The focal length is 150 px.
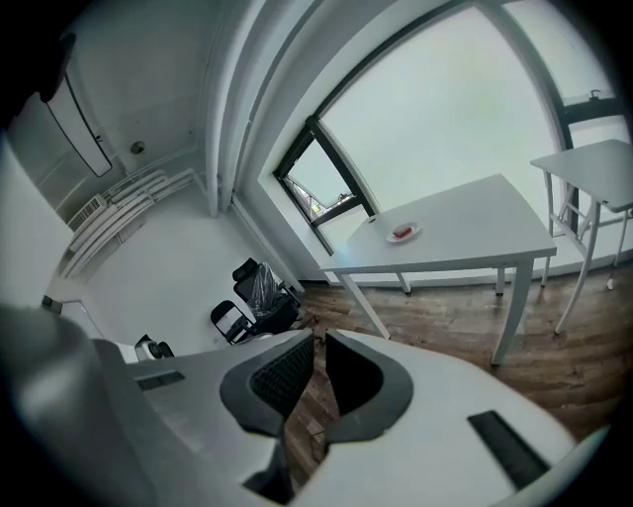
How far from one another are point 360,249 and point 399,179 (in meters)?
0.794

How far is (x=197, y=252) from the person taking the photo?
194.3 centimetres

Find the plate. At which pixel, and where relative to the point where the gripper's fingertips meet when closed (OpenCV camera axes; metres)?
(404,234), offset (0.345, -0.131, 0.438)

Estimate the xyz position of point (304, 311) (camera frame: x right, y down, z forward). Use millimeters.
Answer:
(-203, 797, 1980)

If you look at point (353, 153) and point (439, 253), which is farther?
point (353, 153)

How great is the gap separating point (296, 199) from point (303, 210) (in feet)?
0.554

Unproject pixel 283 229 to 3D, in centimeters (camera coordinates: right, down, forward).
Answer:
(-48.7, -33.6, 200.5)

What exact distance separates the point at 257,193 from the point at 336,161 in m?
1.173

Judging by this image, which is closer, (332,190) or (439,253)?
(439,253)

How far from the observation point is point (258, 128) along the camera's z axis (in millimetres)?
1099

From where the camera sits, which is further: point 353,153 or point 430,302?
point 353,153

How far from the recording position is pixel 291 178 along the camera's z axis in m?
1.826

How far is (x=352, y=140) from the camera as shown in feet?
3.464

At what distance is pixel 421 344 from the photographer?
0.748 meters

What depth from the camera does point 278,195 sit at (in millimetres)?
1771

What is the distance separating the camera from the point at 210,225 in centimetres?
207.7

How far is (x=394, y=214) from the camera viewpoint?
0.810m

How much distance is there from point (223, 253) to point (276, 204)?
1242 millimetres
